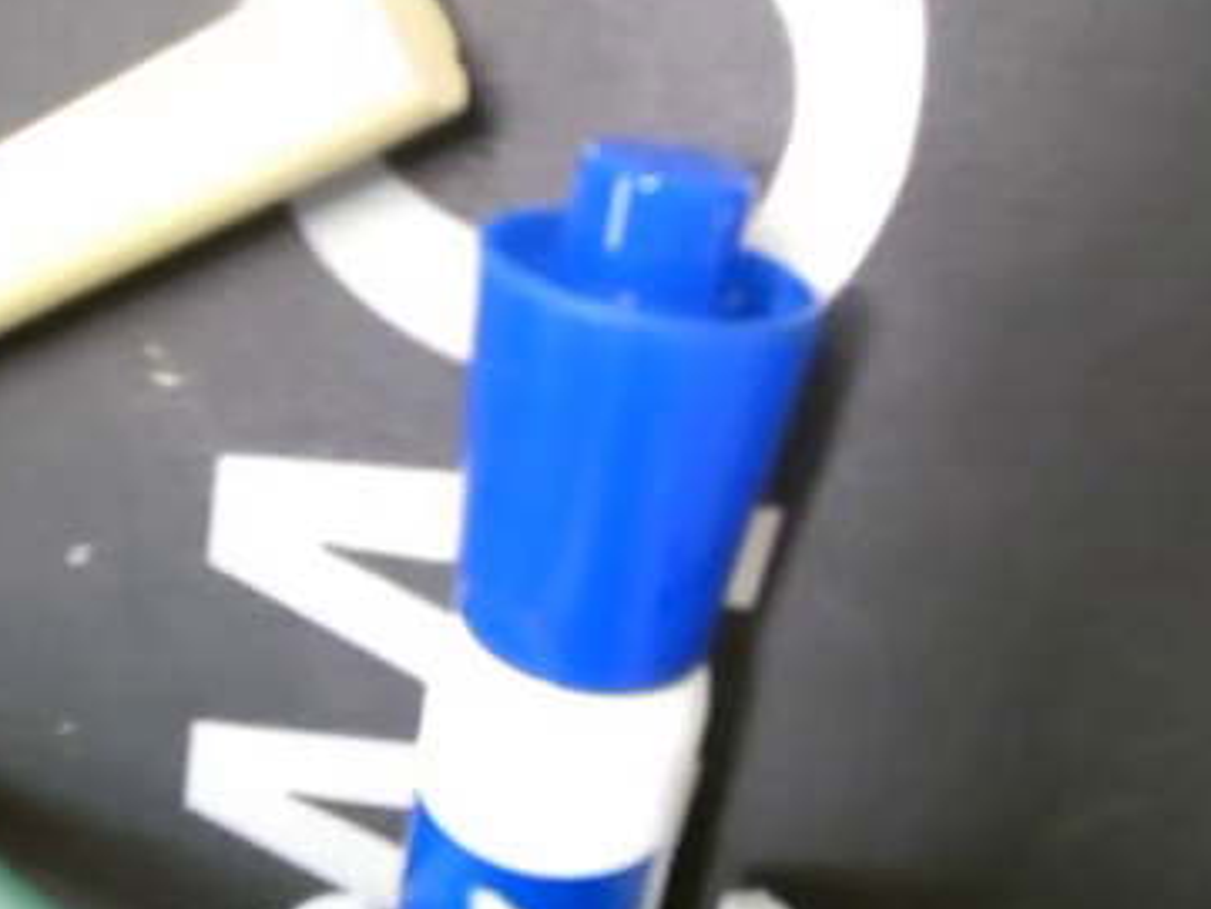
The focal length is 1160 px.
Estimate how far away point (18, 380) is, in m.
0.081
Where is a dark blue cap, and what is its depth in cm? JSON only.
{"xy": [642, 350], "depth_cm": 5.3}
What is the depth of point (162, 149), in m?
0.064
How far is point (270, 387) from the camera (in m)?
0.078
